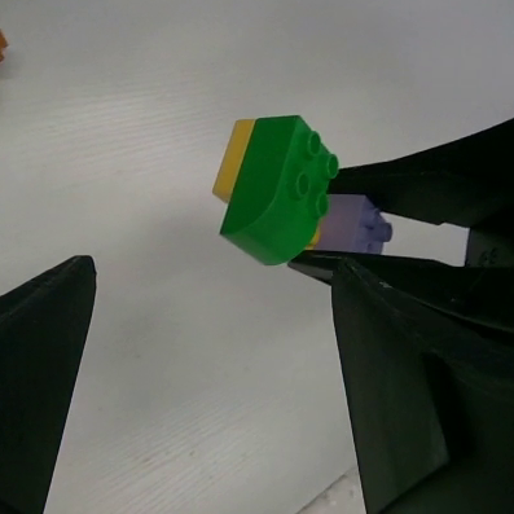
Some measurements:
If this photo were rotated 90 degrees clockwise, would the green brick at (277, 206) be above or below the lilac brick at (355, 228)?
Above.
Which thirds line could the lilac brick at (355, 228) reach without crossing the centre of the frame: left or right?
Right.
